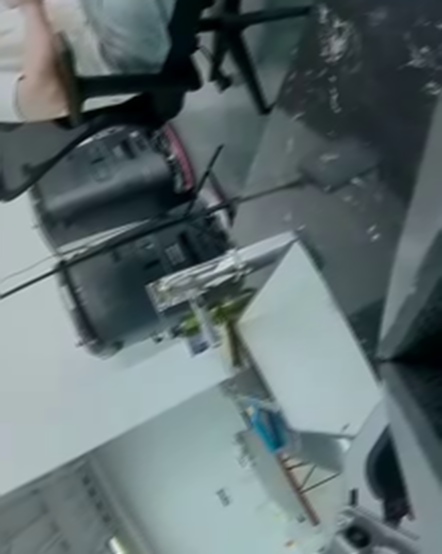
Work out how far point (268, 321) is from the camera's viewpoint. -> 0.58 metres
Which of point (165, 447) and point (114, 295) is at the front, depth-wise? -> point (114, 295)
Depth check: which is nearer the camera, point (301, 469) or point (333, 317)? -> point (333, 317)
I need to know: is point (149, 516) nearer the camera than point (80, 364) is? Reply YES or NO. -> NO
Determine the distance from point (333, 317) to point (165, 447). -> 4.33 metres
